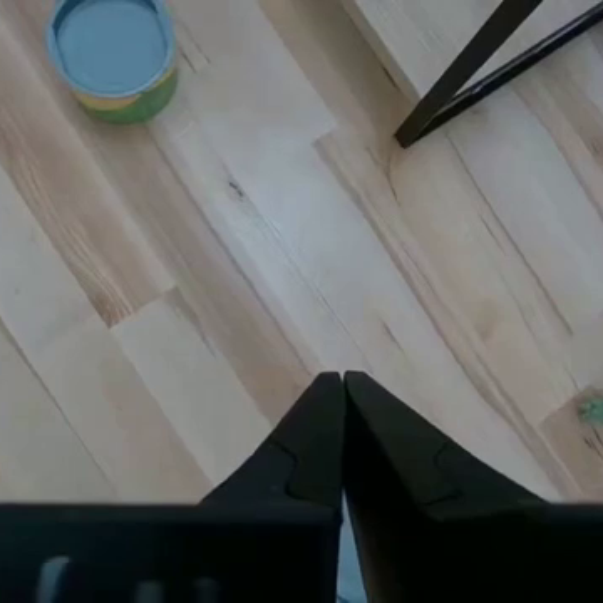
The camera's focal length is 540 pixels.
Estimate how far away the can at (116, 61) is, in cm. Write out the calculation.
Real span ≈ 6.1 cm
Endpoints: (52, 61), (175, 61)
Span in the image = 175 − 52 = 123 px
Distance from the camera = focal length × real span ÷ span in the image = 540 × 6.1 ÷ 123 = 26.8 cm
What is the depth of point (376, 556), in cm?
7.7
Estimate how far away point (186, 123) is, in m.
0.313
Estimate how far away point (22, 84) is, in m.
0.303
